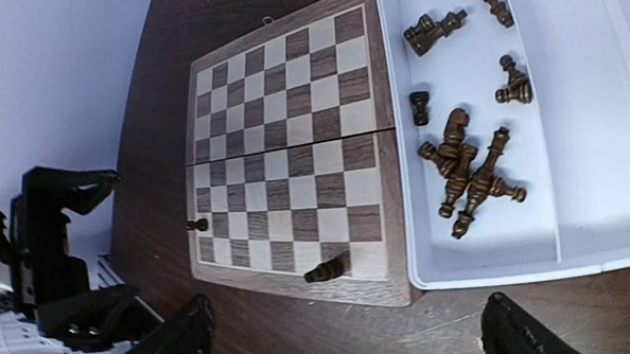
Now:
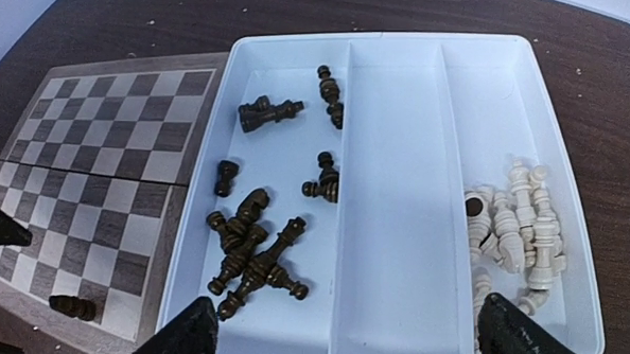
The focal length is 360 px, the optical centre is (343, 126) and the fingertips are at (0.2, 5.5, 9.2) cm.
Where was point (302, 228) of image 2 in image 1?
[507, 136]
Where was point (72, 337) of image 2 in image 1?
[327, 294]
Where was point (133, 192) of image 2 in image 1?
[339, 151]
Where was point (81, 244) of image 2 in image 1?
[307, 213]
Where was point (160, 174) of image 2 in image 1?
[359, 125]
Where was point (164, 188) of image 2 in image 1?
[369, 137]
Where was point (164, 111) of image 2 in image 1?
[333, 63]
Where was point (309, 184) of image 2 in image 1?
[501, 92]
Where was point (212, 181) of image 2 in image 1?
[410, 114]
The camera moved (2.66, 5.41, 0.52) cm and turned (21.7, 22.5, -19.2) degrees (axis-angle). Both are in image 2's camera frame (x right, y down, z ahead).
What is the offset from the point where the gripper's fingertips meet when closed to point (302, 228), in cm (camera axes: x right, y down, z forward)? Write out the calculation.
Same point in image 1: (507, 136)
Lens distortion: small
With the camera's turn undone = (507, 136) rotated by (-21.7, -22.5, 19.2) degrees = (329, 305)
Shift in y = 305 − 228 = 77 px
Pixels from centre = 305 − 126 = 179 px
Depth = (focal length × move down − pixels from centre × move ahead) ÷ shift = (360 × 5.41 − 179 × 0.52) ÷ 77 = (1947.6 − 93.08) ÷ 77 = 1854.52 ÷ 77 = 24.1 cm
Right of the camera ≈ -2.8 cm
Down from the camera ≈ 7.1 cm
Offset = (right, down, depth) − fingertips = (-2.8, 7.1, 24.1) − (0.2, 5.5, 9.2) = (-3.0, 1.6, 14.9) cm
Between the fingers? no
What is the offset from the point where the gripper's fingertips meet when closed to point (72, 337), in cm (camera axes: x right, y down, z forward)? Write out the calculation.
Same point in image 1: (327, 294)
Lens distortion: too large to triangulate
Depth ≈ 18.0 cm
Right of the camera ≈ -19.9 cm
Down from the camera ≈ 15.6 cm
Offset = (right, down, depth) − fingertips = (-19.9, 15.6, 18.0) − (0.2, 5.5, 9.2) = (-20.1, 10.1, 8.8) cm
Between the fingers? no
